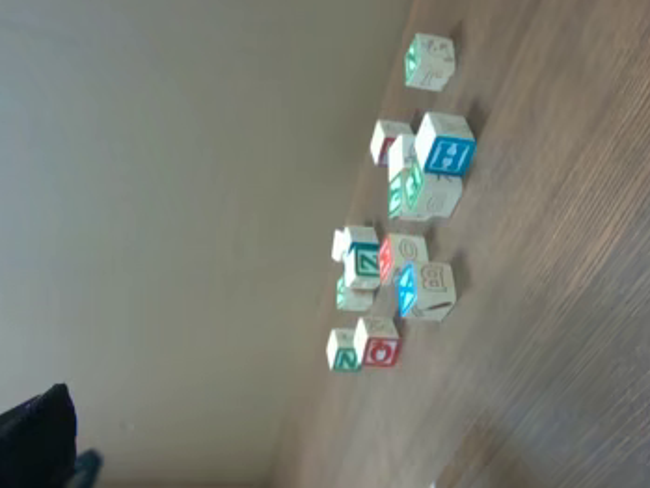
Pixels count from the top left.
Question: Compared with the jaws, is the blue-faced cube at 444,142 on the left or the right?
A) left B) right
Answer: B

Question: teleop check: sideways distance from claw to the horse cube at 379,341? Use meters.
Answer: Right by 0.008 meters.

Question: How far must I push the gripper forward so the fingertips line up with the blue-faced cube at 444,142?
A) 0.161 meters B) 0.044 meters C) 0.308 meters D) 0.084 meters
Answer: C

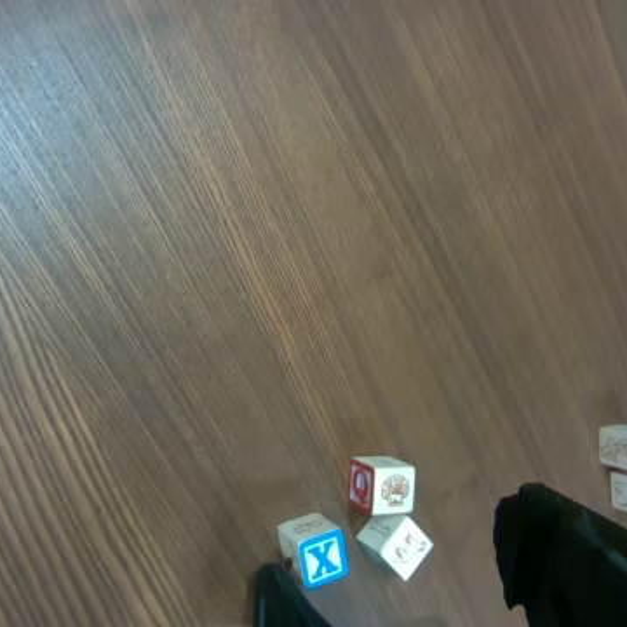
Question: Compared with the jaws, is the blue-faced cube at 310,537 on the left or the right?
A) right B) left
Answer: A

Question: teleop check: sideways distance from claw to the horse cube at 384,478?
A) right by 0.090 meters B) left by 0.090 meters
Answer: A

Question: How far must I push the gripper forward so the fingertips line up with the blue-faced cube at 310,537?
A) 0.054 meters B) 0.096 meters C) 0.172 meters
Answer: C

